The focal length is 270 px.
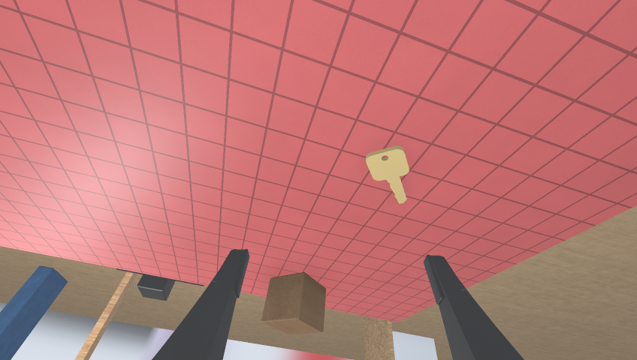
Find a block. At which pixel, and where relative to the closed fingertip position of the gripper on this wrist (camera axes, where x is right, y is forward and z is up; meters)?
(295, 304), offset (-0.032, 0.117, -0.082)

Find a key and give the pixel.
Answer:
(390,169)

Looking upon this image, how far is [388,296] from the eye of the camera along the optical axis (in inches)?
12.24

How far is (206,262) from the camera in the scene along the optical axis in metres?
0.284

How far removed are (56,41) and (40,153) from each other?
0.324 ft

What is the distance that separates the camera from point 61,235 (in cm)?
26.5

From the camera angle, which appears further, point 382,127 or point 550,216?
point 550,216

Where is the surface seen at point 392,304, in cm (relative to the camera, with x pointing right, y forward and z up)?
(9.1, 32.8, -15.3)

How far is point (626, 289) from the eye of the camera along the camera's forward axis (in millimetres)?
1728

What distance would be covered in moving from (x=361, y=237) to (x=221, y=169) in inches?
4.85

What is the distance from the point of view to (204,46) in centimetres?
11.7

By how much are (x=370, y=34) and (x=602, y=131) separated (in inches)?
4.99

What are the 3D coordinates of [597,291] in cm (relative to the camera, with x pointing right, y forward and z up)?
(186.8, 177.7, -74.7)

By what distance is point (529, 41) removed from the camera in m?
0.105

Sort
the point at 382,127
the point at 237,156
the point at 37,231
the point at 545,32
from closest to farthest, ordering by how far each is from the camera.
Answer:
the point at 545,32 < the point at 382,127 < the point at 237,156 < the point at 37,231

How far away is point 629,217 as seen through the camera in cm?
121.4

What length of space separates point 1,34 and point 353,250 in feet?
0.812

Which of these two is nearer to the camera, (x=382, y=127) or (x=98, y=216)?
(x=382, y=127)

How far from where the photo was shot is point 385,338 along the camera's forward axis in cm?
215.4
